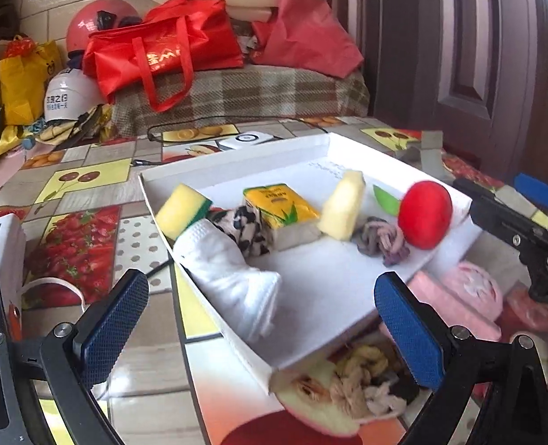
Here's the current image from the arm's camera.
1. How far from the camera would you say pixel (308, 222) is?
23.2 centimetres.
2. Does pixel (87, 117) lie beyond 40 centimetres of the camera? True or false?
True.
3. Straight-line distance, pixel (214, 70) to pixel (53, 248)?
58.5 centimetres or so.
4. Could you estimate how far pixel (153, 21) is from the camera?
Looks like 50.9 centimetres.
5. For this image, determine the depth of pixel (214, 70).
That's 61.5 centimetres.
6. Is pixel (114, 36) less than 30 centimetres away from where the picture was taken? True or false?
False.
